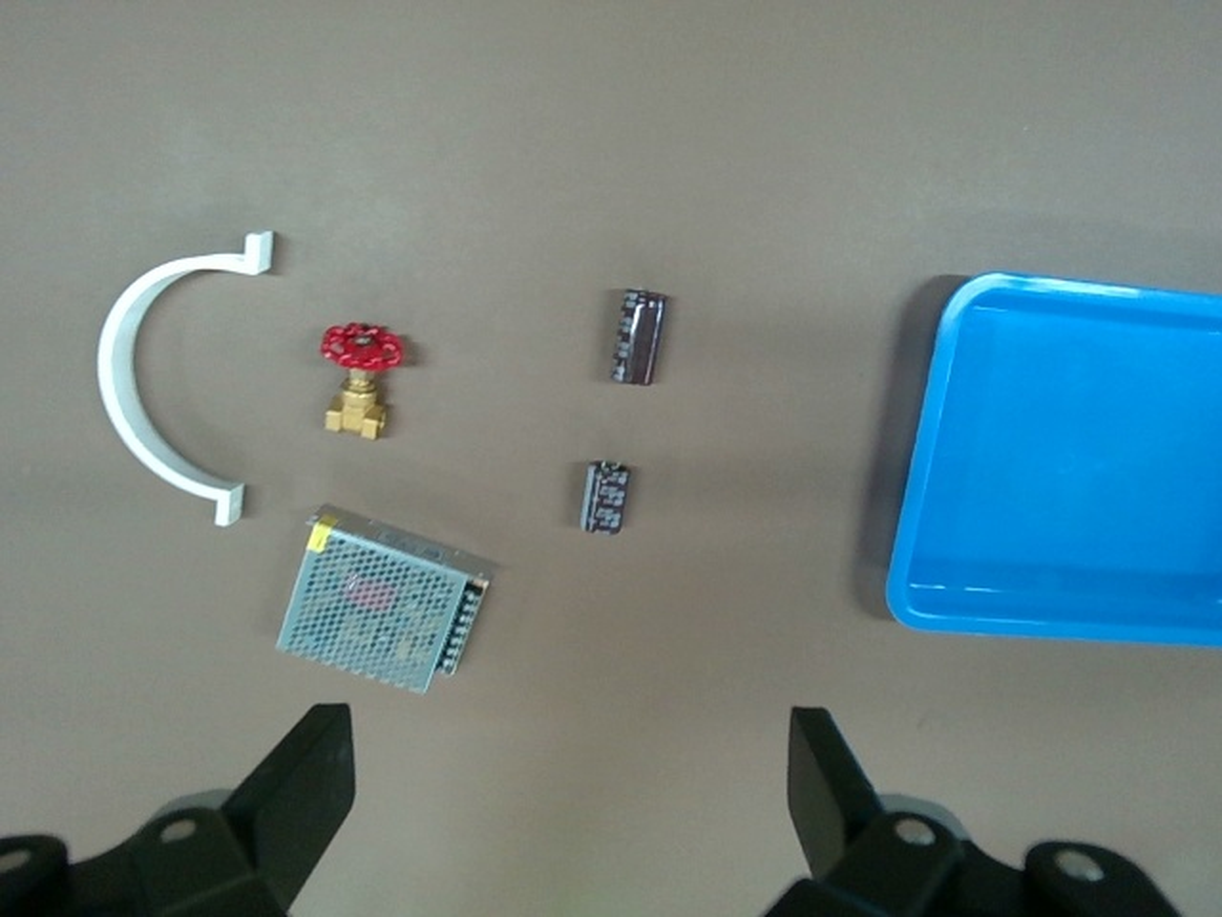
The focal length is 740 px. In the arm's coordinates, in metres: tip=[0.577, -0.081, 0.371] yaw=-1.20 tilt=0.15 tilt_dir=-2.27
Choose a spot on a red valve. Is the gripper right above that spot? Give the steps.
Red valve: pixel (358, 344)
Where the gripper would land: (564, 439)
Offset right in the picture ≈ -0.130 m
Offset up in the picture ≈ 0.072 m
Picture right, in the arm's axes = (cos(yaw), sin(yaw)) = (cos(-1.20), sin(-1.20)) = (0.362, -0.932)
Picture up, in the arm's axes = (-sin(yaw), cos(yaw)) = (0.932, 0.362)
Move = offset right * picture right + offset up * picture up = -0.130 * (0.362, -0.932) + 0.072 * (0.932, 0.362) = (0.020, 0.147) m
Target = tip + move = (0.577, -0.081) + (0.020, 0.147) = (0.597, 0.066) m
Distance to move = sqrt(0.020^2 + 0.147^2) = 0.148 m
Lined up (within 0.02 m)? 0.148 >= 0.02, so no
